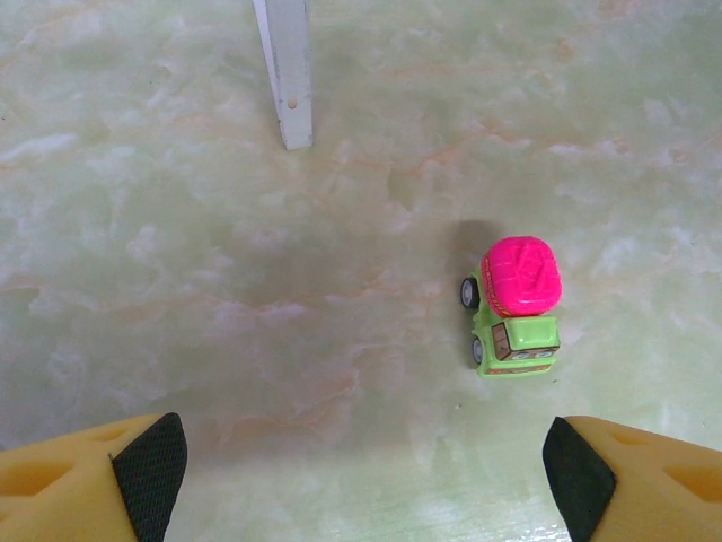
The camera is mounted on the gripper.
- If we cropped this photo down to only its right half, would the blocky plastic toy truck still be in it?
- yes
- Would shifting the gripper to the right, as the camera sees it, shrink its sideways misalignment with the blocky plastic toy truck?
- yes
